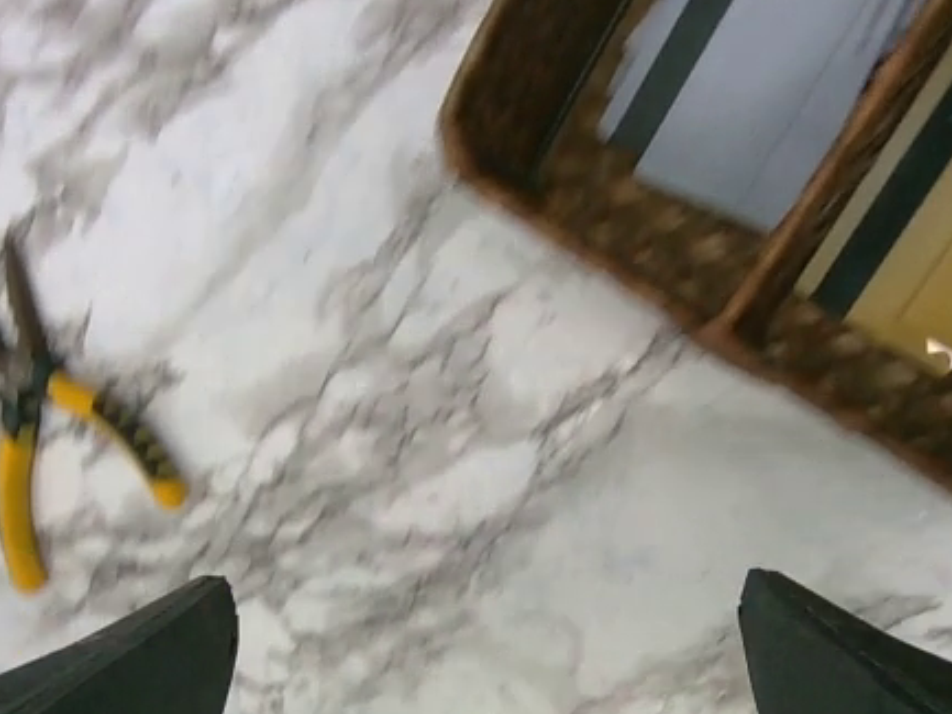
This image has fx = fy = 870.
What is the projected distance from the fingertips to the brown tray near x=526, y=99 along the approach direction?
~7.0 inches

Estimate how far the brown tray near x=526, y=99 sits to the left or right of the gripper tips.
right: 0.4 inches

